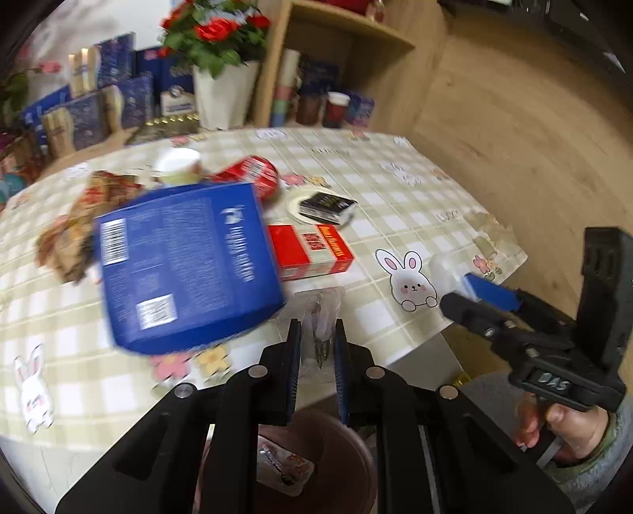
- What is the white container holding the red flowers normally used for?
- It is a pot or vase used for holding plants or flowers.
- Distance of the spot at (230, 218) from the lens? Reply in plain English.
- That's 0.193 metres.
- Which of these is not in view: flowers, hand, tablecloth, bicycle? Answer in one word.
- Bicycle
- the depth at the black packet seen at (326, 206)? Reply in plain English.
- Roughly 0.301 metres.
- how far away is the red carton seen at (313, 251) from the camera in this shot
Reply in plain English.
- Estimated at 0.245 metres.
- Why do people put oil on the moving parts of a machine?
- Oil reduces friction, so the parts move smoothly and wear out more slowly.
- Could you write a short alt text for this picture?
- A black gripper reaches toward a cluttered table with a checked, bunny-print cloth, boxes, wrappers and a pot of red flowers.
